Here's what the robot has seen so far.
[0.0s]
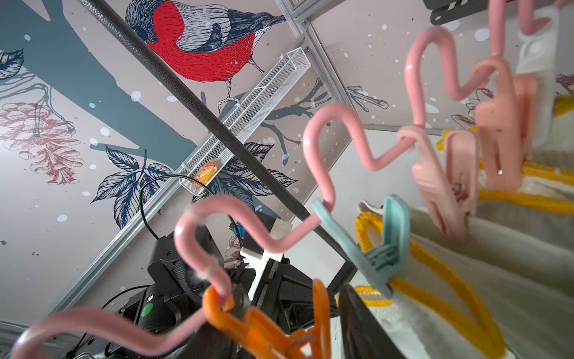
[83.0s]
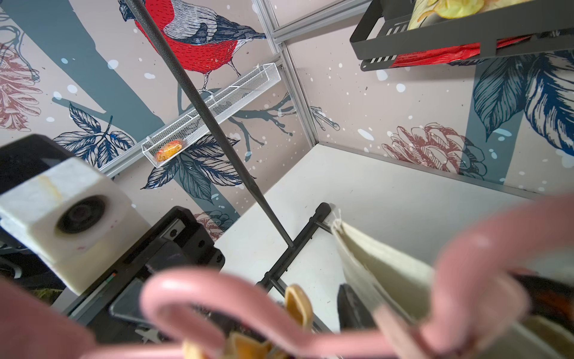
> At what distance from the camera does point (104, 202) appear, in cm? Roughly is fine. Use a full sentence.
The scene depth at point (104, 202) is 10 centimetres.
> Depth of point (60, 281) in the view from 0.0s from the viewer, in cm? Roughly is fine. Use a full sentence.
Point (60, 281) in the view from 0.0s has a depth from the camera of 49 centimetres.
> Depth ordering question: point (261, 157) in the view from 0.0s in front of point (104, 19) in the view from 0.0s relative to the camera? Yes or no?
No
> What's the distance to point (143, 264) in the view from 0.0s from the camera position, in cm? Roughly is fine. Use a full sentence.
The camera's distance to point (143, 264) in the view from 0.0s comes out to 58 centimetres.
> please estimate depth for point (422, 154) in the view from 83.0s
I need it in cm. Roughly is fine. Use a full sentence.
Point (422, 154) in the view from 83.0s has a depth from the camera of 60 centimetres.
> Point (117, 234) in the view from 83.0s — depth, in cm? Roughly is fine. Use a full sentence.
From the lens, point (117, 234) in the view from 83.0s is about 13 centimetres away.
